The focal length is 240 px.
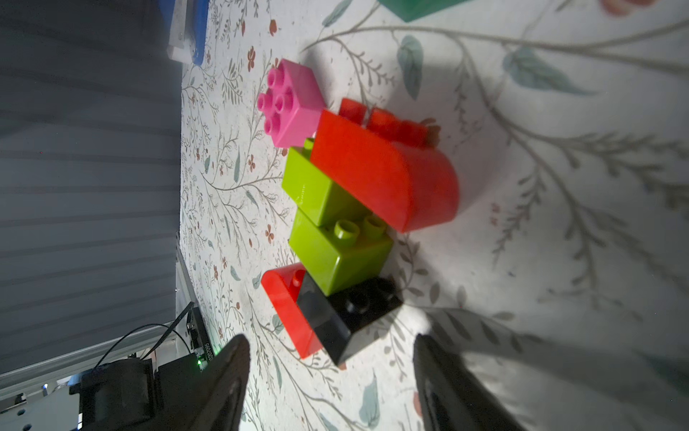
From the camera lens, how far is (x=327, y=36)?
129 millimetres

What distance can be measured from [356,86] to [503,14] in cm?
5.9

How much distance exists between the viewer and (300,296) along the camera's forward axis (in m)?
0.10

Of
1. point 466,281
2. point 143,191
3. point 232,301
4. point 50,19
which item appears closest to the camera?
point 466,281

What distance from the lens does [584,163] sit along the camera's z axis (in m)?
0.06

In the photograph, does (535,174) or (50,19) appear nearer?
(535,174)

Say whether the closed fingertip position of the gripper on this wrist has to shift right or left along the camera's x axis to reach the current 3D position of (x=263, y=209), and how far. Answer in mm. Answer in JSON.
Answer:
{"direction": "left", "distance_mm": 59}

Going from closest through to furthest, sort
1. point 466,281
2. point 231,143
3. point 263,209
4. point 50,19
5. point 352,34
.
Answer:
point 466,281 < point 352,34 < point 263,209 < point 231,143 < point 50,19

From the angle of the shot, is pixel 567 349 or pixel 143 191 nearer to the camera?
pixel 567 349

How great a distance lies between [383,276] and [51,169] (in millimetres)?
558

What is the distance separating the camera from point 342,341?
88mm

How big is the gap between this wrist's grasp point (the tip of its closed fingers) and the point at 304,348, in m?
0.02

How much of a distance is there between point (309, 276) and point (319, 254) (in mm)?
14

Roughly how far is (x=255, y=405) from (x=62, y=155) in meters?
0.47

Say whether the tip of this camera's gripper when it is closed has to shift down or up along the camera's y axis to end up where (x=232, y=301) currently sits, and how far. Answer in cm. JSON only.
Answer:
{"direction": "down", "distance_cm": 4.7}

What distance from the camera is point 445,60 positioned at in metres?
0.08

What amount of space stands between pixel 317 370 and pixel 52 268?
23.41 inches

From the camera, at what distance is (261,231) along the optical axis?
207mm

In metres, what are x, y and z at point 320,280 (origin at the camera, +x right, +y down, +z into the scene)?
(-0.005, 0.025, 0.093)

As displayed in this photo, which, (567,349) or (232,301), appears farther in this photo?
(232,301)

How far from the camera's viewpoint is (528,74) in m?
0.07

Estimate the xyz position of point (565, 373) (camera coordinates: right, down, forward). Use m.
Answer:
(0.063, 0.041, 0.066)

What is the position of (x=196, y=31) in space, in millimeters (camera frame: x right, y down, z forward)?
(-163, -200, 287)

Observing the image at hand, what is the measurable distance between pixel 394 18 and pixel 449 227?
81 mm

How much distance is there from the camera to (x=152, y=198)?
19.25 inches

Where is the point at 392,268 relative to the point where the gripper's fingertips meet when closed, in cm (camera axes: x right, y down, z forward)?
(2.5, -2.7, 1.2)

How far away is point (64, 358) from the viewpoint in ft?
1.72
